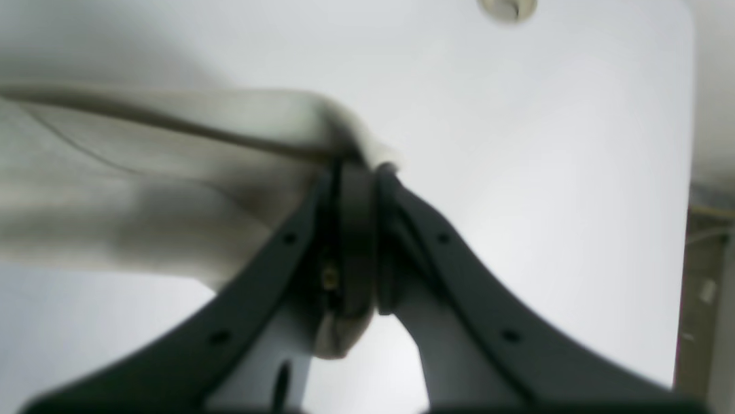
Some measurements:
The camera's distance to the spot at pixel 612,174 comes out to 37 cm.
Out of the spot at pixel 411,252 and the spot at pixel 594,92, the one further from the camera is the spot at pixel 594,92.
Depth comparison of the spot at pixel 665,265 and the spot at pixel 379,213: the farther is the spot at pixel 665,265.
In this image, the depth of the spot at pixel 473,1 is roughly 38 cm.
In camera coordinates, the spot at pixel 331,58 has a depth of 34 cm.
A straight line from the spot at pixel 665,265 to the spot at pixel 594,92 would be 19 cm long.
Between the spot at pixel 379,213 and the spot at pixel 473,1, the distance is 36 cm.
